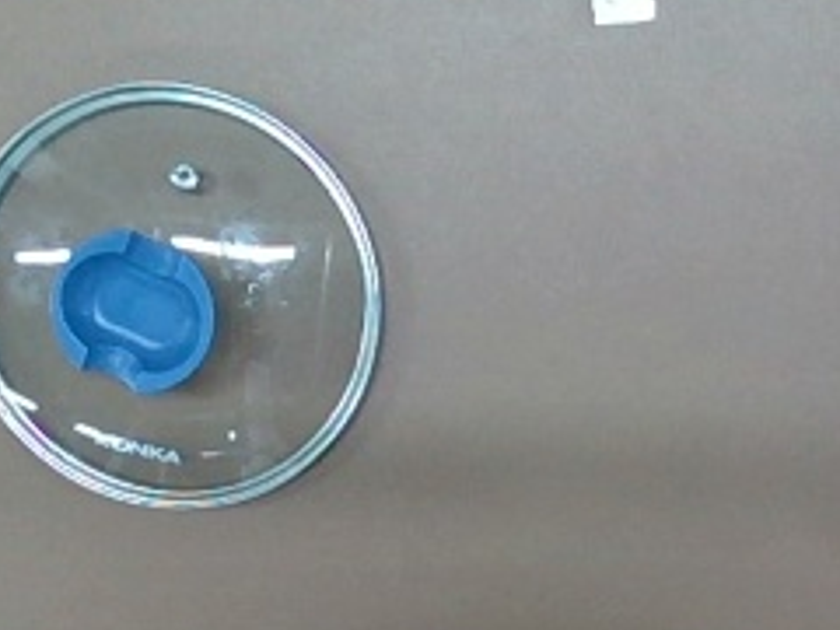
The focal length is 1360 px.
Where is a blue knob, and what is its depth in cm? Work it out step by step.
Location: (131, 306)
Endpoints: (57, 279), (209, 341)
Size in pixels = sqrt((209 - 57)**2 + (341 - 279)**2) = 164 px
Physical size ~ 6.1 cm
Distance = focal length * physical size / size in pixels = 1360 * 6.1 / 164 = 50.6 cm
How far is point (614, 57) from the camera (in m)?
0.525
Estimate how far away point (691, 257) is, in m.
0.545
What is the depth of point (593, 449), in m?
0.566
